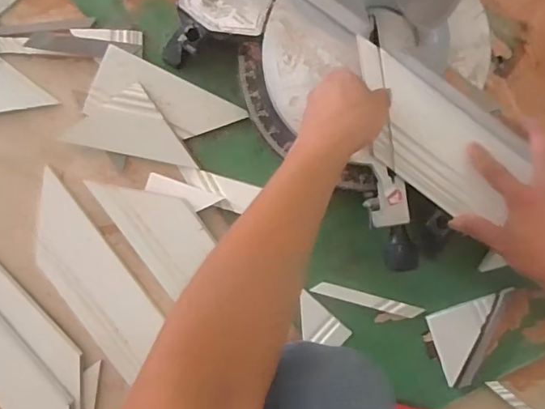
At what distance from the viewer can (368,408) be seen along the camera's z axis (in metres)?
0.377

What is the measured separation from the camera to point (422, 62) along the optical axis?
1.837ft

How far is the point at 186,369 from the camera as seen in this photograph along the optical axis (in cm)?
28.5

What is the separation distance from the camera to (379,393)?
386 mm

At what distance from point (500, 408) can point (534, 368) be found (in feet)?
0.225

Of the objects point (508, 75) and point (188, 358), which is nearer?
point (188, 358)

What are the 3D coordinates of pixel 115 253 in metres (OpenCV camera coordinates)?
(-0.219, 0.069, 0.666)

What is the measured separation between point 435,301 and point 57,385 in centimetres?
52.0

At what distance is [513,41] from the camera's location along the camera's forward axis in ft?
2.177

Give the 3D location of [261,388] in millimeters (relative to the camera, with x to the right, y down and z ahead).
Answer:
(-8, 122, 324)

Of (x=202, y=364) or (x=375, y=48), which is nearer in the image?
(x=202, y=364)

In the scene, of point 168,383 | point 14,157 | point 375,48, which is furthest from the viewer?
point 14,157

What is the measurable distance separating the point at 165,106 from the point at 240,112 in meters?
0.099

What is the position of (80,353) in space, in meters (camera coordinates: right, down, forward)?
(-0.265, 0.205, 0.653)

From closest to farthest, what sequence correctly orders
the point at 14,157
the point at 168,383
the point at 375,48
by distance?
1. the point at 168,383
2. the point at 375,48
3. the point at 14,157

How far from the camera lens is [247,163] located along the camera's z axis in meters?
0.660

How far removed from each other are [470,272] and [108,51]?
1.810 ft

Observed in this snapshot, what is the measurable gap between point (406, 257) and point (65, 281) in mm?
452

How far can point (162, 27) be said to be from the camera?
0.662 m

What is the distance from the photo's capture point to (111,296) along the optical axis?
0.662 meters

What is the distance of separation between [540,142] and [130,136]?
0.478 metres

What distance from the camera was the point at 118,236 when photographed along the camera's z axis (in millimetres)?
670
